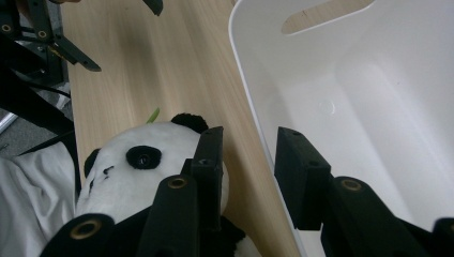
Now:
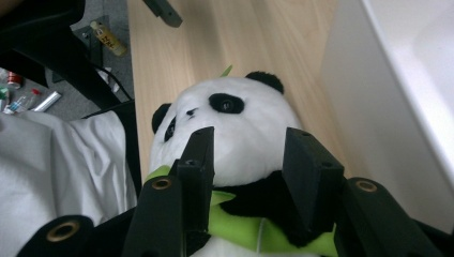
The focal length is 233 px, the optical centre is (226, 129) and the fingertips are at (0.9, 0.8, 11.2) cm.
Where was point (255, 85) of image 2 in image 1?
[176, 132]
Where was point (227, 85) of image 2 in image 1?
[147, 136]
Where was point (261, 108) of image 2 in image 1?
[177, 160]
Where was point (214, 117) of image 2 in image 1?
[128, 176]
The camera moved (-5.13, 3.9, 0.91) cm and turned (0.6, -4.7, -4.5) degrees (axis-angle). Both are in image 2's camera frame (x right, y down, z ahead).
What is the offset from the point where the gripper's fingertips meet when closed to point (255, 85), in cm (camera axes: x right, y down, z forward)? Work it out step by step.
Match in image 1: (176, 132)
Lens distortion: small
Corrected for the turn = (176, 132) rotated by (-0.6, 4.7, 4.5) degrees = (195, 131)
Shift in x = 195 - 255 = -60 px
Pixels from centre = 195 - 226 = -31 px
Depth = (focal length * move right - pixels from centre * move ahead) / shift = (233 * (-5.13) - (-31) * 0.91) / (-60) = (-1195.29 - (-28.21)) / (-60) = -1167.08 / (-60) = 19.5 cm
Right of the camera = (x - centre x) * depth / focal length = (255 - 226) * 19.5 / 233 = 2.4 cm
Down from the camera = (y - centre y) * depth / focal length = (85 - 129) * 19.5 / 233 = -3.7 cm
From the fingertips = (right, down, depth) - fingertips = (2.4, -3.7, 19.5) - (0.9, 0.8, 11.2) = (1.5, -4.5, 8.3) cm
Between the fingers? no
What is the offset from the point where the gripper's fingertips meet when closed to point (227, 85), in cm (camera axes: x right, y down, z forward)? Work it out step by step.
Match in image 1: (147, 136)
Lens distortion: small
Corrected for the turn = (147, 136) rotated by (-0.6, 4.7, 4.5) degrees = (167, 133)
Shift in x = 167 - 227 = -60 px
Pixels from centre = 167 - 226 = -59 px
Depth = (focal length * move right - pixels from centre * move ahead) / shift = (233 * (-5.13) - (-59) * 0.91) / (-60) = (-1195.29 - (-53.69)) / (-60) = -1141.6 / (-60) = 19.0 cm
Right of the camera = (x - centre x) * depth / focal length = (227 - 226) * 19.0 / 233 = 0.1 cm
Down from the camera = (y - centre y) * depth / focal length = (85 - 129) * 19.0 / 233 = -3.6 cm
From the fingertips = (right, down, depth) - fingertips = (0.1, -3.6, 19.0) - (0.9, 0.8, 11.2) = (-0.8, -4.4, 7.8) cm
Between the fingers? no
